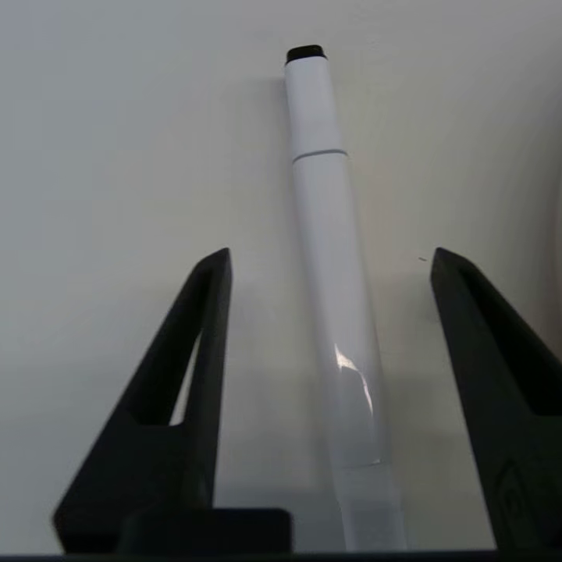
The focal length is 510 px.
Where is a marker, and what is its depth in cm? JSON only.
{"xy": [366, 492], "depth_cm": 12.0}
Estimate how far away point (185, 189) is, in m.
0.16
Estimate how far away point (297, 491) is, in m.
0.13
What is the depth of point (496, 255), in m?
0.15
